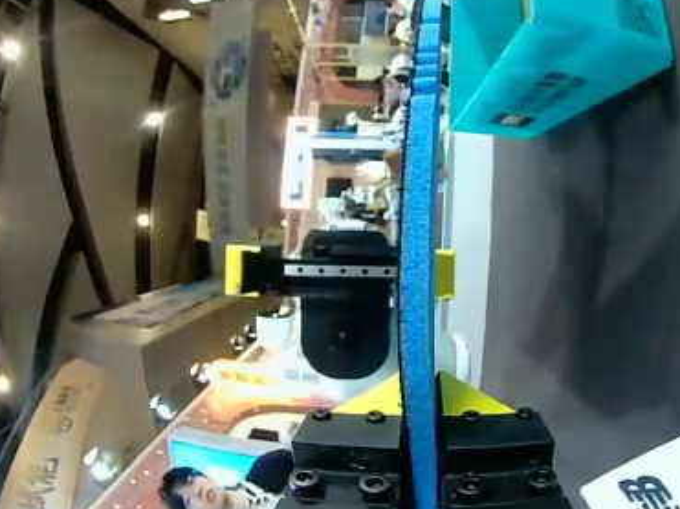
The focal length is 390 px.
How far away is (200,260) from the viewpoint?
26.786 ft

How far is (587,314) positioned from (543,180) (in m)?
0.231

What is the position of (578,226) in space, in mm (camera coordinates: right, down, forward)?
(287, -33, 403)

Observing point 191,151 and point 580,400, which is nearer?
point 580,400

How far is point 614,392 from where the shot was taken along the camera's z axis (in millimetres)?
301

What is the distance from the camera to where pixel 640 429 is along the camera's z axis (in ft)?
0.815

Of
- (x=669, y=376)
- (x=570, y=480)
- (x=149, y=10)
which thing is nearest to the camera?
(x=669, y=376)

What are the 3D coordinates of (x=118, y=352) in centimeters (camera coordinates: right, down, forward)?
(-324.5, 139.8, 476.2)

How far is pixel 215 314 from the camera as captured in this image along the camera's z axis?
20.818 ft

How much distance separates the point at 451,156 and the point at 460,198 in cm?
18.1

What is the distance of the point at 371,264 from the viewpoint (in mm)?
271

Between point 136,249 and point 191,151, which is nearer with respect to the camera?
point 136,249

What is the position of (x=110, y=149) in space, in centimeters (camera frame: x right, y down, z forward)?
(-404.2, -167.3, 562.9)

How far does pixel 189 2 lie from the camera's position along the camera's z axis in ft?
17.654

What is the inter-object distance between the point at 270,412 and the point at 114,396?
2.251m

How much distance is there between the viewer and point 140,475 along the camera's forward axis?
302.1cm

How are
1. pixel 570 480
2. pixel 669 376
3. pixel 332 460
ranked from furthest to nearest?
pixel 570 480
pixel 669 376
pixel 332 460

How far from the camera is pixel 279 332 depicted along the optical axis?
2.010m

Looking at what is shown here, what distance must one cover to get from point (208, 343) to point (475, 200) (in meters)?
5.945

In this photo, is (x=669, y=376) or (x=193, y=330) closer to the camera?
(x=669, y=376)

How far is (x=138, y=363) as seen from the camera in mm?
4783

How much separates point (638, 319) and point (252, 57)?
700.5 cm

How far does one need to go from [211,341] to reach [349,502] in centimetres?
668.1
